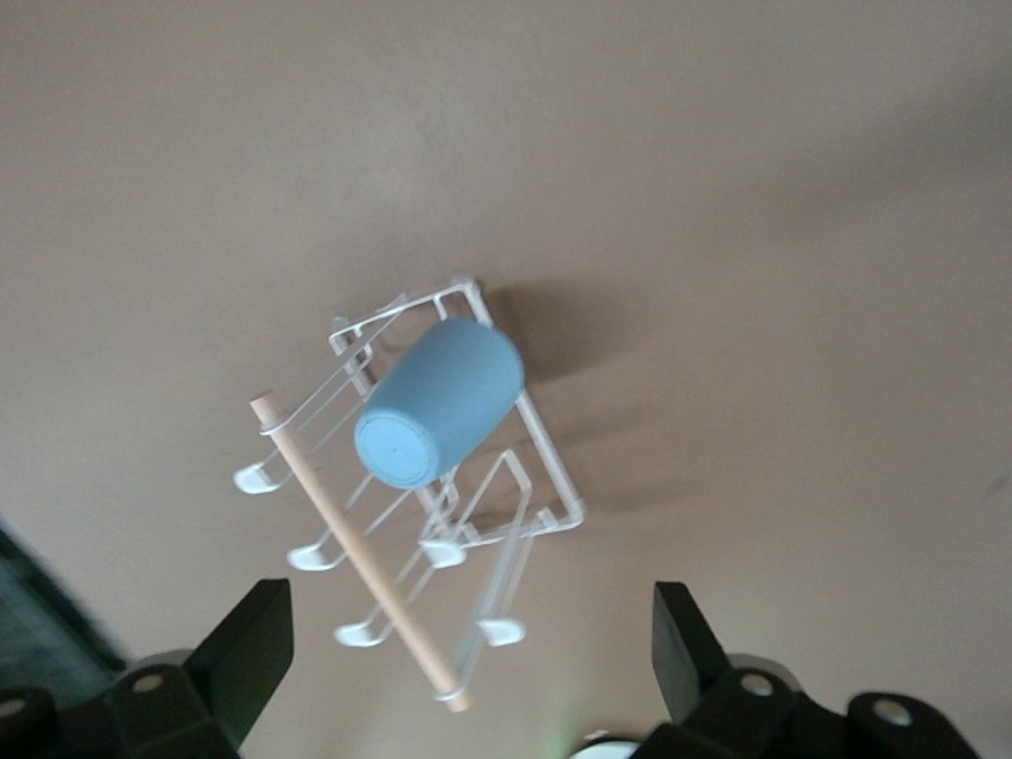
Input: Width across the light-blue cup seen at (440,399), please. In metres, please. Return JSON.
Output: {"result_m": 0.07}
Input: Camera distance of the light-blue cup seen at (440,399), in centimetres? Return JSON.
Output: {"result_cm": 34}
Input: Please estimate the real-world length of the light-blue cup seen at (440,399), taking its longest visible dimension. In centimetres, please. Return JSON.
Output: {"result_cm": 12}
